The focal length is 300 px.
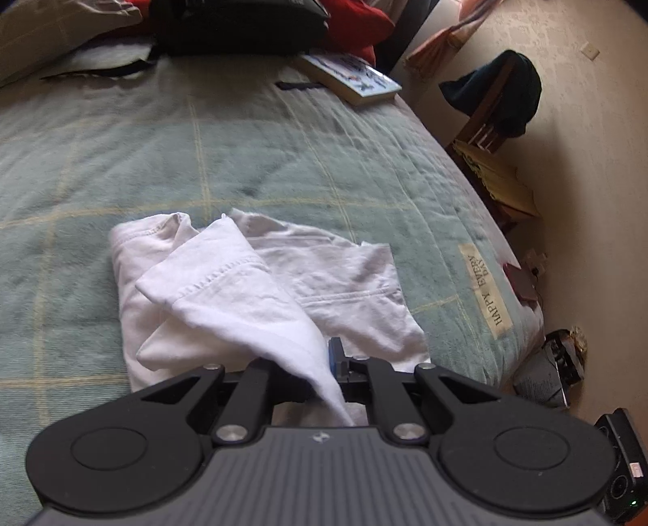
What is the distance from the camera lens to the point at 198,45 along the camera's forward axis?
1.298 ft

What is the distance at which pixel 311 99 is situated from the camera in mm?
482

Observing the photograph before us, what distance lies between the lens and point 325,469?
50mm

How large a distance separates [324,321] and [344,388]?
0.155m

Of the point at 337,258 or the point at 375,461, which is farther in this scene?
the point at 337,258

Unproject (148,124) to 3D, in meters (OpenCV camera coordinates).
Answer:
(-0.213, -0.185, 0.298)

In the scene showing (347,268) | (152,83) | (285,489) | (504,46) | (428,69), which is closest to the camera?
(285,489)

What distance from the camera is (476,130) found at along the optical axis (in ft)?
3.420

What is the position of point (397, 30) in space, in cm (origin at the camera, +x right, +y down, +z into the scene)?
(48.1, -152.0, 140.1)

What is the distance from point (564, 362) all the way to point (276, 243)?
1438 millimetres

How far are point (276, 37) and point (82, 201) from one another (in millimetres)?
481

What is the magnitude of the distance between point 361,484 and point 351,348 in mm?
216

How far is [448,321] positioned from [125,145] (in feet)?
1.445

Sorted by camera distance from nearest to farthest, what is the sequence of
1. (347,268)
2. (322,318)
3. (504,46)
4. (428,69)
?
(322,318), (347,268), (504,46), (428,69)

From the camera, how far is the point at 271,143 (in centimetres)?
36.3

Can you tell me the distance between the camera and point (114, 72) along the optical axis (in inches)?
12.27

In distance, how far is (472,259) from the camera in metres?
0.455

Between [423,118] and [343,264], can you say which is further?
[423,118]

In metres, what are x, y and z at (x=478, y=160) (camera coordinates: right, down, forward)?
(0.634, -0.456, 1.040)

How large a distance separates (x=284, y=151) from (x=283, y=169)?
0.037 meters

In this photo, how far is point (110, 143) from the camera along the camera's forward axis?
0.261m

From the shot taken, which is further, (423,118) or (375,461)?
(423,118)

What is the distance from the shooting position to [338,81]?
54.1cm
